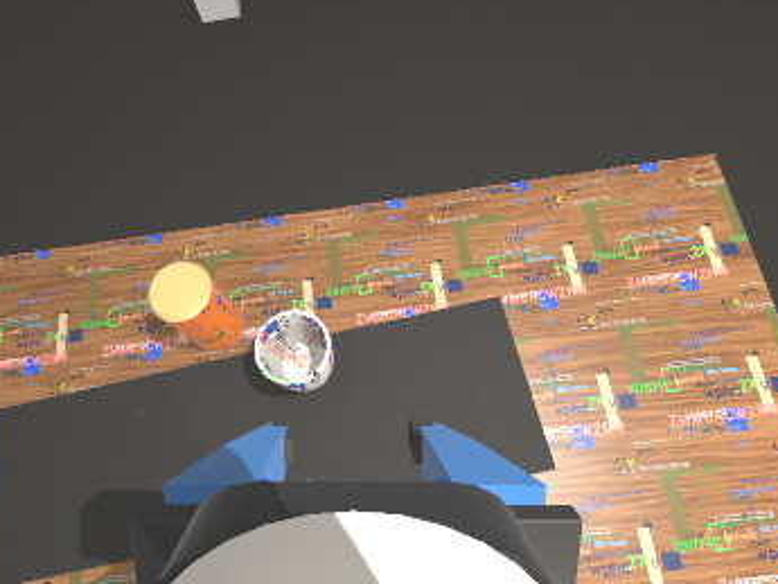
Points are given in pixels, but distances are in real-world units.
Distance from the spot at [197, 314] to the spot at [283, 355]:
125 millimetres
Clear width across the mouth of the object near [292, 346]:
71 millimetres
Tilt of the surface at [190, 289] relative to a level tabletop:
0°
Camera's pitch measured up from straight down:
22°
